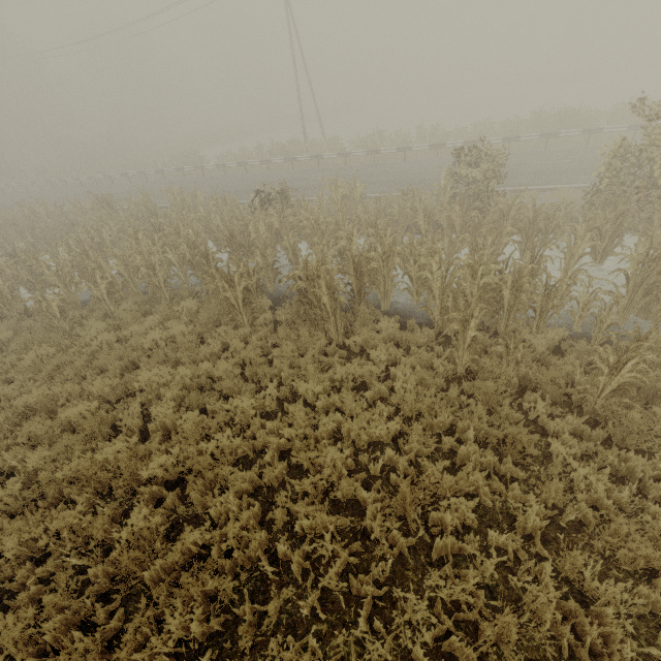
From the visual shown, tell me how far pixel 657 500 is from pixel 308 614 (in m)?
4.69

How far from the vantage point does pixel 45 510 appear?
523 cm

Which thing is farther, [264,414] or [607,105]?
[607,105]

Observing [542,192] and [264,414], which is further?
[542,192]

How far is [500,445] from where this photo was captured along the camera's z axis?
5.24 meters

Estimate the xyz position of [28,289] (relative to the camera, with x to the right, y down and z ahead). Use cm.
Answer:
(-1145, -155, 1252)

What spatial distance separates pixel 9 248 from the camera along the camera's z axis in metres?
15.3

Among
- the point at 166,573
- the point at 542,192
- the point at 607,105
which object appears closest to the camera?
the point at 166,573

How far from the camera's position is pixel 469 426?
536 cm

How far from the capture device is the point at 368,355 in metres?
7.34

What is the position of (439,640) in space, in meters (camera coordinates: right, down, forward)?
(1.17, 3.34, 3.55)

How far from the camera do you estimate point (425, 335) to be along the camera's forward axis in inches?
292

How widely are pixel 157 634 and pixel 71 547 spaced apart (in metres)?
2.25

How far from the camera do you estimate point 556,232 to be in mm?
10016

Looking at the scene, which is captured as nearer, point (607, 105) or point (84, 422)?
point (84, 422)

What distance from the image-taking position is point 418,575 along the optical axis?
4.03 m

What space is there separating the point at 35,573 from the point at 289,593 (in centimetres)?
369

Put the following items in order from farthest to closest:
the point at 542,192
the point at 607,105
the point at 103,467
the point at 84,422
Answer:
the point at 607,105
the point at 542,192
the point at 84,422
the point at 103,467

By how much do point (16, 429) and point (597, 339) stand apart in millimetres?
11681

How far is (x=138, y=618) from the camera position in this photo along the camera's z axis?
3.67 meters
